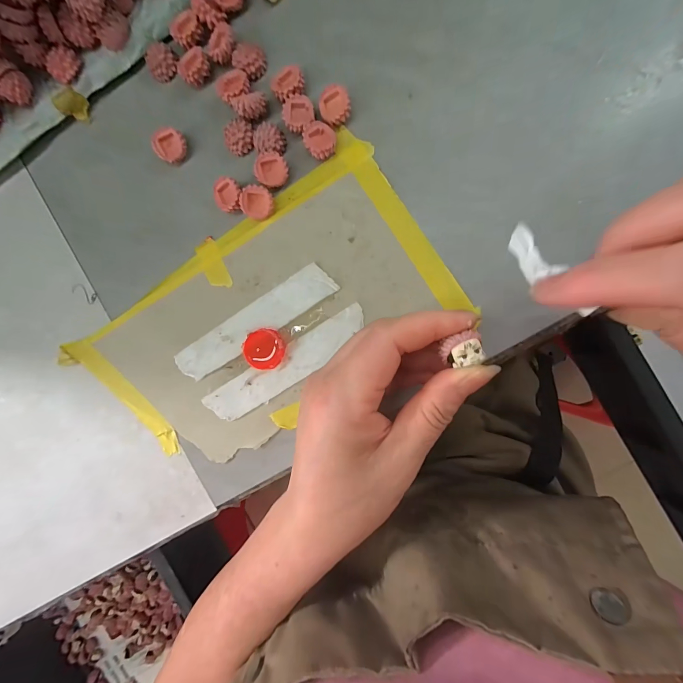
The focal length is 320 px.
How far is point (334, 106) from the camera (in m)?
0.189
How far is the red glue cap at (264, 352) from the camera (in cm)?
20.8
